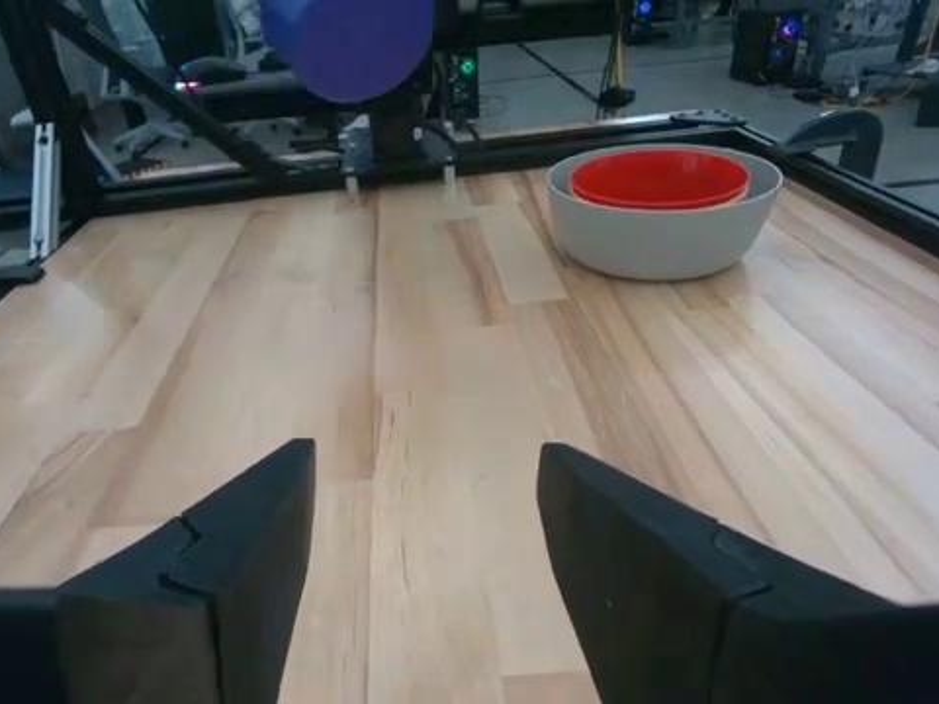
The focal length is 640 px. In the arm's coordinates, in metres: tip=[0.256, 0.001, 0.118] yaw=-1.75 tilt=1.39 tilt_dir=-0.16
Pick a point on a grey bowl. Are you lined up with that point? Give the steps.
Grey bowl: at (652, 245)
Going straight down, the gripper lands: below the picture
Offset right in the picture ≈ 0.159 m
Offset up in the picture ≈ 0.321 m
Picture right, in the arm's axes = (cos(yaw), sin(yaw)) = (cos(-1.75), sin(-1.75)) = (-0.178, -0.984)
Picture up, in the arm's axes = (-sin(yaw), cos(yaw)) = (0.984, -0.178)
Move = offset right * picture right + offset up * picture up = 0.159 * (-0.178, -0.984) + 0.321 * (0.984, -0.178) = (0.288, -0.214) m
Goal = tip + move = (0.256, 0.001) + (0.288, -0.214) = (0.544, -0.213) m
Distance to move = sqrt(0.288^2 + (-0.214)^2) = 0.359 m
Lined up (within 0.02 m)? 0.359 >= 0.02, so no
